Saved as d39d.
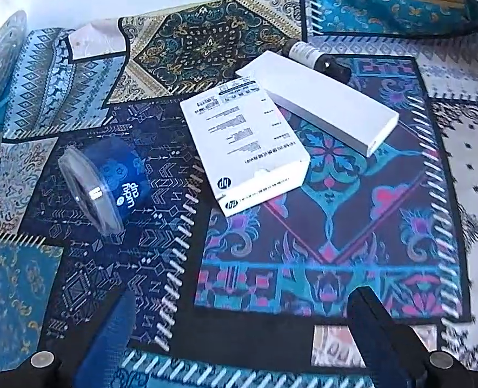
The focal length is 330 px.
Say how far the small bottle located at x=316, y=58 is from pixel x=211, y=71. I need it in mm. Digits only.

122

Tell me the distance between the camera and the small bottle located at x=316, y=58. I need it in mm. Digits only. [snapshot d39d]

299

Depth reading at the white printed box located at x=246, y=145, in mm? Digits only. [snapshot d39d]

249

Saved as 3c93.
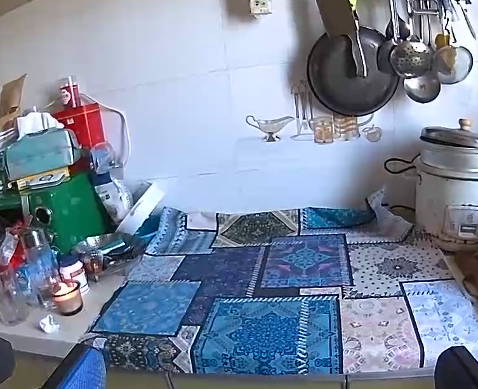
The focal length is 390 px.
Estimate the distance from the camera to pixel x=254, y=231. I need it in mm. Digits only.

1107

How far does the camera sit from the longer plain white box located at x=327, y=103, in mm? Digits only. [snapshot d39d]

276

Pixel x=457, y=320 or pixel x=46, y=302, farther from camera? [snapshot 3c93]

pixel x=46, y=302

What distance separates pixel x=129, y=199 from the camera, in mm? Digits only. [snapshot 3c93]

1047

